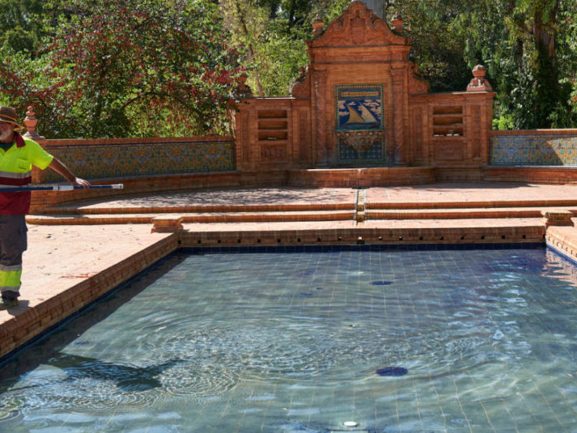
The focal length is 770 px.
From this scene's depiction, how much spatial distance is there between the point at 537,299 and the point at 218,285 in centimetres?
335

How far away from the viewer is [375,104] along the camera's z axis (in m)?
17.0

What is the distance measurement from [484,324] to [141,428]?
3.21m

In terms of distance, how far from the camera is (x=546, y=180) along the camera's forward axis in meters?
15.8

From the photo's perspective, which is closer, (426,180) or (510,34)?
(426,180)

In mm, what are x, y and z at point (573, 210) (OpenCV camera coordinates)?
(4501, -107, 11970)

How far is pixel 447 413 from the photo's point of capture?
462 centimetres

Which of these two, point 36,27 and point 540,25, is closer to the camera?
point 540,25

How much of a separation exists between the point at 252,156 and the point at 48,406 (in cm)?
1269

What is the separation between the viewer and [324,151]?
17202mm

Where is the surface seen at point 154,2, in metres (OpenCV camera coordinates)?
(-3.05, -4.85, 17.10)

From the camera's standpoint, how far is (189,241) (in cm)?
1087

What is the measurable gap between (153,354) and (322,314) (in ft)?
5.50

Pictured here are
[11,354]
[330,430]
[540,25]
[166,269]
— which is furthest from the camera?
[540,25]

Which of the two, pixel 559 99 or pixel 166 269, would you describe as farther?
pixel 559 99

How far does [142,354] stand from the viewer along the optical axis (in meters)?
6.00

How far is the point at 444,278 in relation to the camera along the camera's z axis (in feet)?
27.8

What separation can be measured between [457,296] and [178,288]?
2965 mm

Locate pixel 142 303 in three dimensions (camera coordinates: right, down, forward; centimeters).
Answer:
(-144, 84, 775)

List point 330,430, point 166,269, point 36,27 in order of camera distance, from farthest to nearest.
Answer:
1. point 36,27
2. point 166,269
3. point 330,430

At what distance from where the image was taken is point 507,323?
6.59 metres

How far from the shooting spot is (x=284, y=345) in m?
6.04

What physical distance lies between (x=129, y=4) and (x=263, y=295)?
10.8 meters
